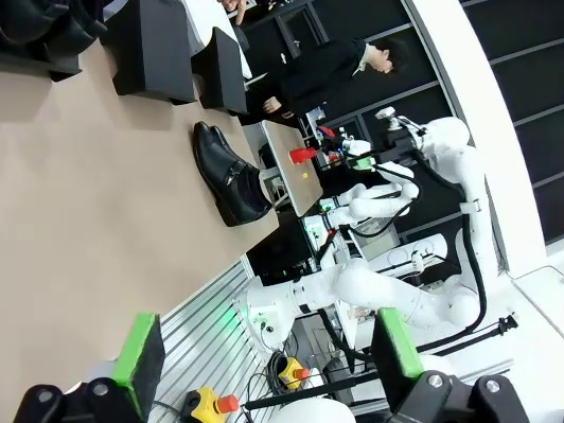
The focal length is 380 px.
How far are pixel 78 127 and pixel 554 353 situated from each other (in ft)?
12.119

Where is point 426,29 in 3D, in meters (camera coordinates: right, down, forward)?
(1.778, -2.219, 4.108)

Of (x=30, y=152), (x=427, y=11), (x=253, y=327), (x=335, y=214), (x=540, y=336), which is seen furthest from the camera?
(x=427, y=11)

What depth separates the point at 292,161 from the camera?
2.492 meters

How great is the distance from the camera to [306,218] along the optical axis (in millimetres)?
2277

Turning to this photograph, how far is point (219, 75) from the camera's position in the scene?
1.023 m

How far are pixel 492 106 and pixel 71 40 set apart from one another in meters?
4.697

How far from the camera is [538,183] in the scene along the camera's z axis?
4.043m

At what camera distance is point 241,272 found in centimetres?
120.8

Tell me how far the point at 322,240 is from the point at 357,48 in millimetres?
1308

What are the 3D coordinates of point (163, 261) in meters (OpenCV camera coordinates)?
(-0.200, 0.085, 0.629)

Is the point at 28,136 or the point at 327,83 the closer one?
the point at 28,136

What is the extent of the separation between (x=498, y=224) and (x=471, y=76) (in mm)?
1805

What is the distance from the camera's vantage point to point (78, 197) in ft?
1.583

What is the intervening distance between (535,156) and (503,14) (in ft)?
5.971

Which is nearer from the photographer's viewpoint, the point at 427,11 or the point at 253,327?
the point at 253,327

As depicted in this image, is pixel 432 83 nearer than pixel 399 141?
No

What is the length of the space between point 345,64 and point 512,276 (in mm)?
3520

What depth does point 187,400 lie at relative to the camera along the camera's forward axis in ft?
2.351

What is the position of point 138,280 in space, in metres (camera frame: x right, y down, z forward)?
(-0.216, 0.104, 0.546)

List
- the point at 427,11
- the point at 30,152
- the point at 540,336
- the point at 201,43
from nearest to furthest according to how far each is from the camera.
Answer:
the point at 30,152 → the point at 201,43 → the point at 540,336 → the point at 427,11

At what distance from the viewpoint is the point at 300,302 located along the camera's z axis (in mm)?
1121

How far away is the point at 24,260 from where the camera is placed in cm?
36.2
